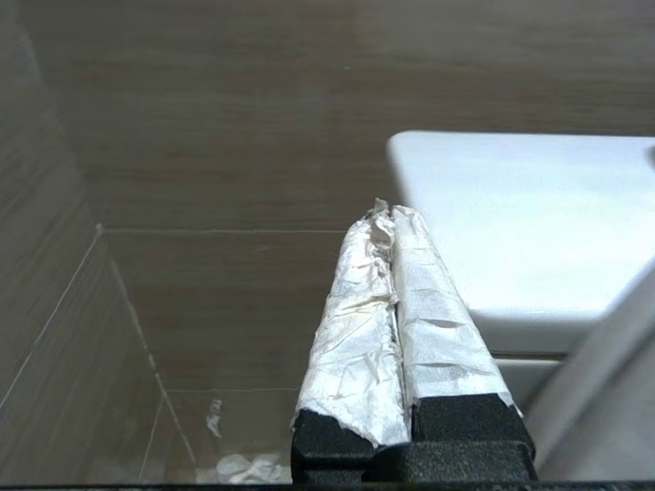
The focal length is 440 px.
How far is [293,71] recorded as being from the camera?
37.6 cm

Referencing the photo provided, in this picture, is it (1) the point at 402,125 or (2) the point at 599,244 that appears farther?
(1) the point at 402,125

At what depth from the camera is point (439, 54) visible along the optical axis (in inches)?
14.97

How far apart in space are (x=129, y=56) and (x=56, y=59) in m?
0.057

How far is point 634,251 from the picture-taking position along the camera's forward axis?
234 millimetres

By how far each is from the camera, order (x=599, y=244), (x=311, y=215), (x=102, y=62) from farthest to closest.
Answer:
1. (x=311, y=215)
2. (x=102, y=62)
3. (x=599, y=244)

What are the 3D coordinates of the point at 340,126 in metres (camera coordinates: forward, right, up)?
(0.415, 0.012, 0.111)

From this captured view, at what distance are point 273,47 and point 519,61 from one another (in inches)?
8.59

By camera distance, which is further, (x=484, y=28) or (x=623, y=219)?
(x=484, y=28)

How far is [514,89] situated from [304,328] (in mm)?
394

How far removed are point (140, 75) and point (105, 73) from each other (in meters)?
0.028

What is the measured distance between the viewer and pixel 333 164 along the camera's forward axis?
1.455 feet

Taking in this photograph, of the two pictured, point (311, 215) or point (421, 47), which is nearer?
point (421, 47)

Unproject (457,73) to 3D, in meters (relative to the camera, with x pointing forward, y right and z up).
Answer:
(0.393, 0.117, 0.154)

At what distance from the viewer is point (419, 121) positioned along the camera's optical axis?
421 mm

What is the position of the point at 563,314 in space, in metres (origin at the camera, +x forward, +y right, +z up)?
(0.200, 0.110, -0.032)

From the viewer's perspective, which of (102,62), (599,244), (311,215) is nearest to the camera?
(599,244)

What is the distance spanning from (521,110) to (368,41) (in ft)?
0.552

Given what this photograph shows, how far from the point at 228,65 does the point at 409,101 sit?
0.163 meters

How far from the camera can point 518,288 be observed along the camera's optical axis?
20.9 centimetres

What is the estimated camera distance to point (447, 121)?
42.4 cm

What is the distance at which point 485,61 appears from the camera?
0.388 meters

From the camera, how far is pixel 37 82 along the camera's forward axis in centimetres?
37.5
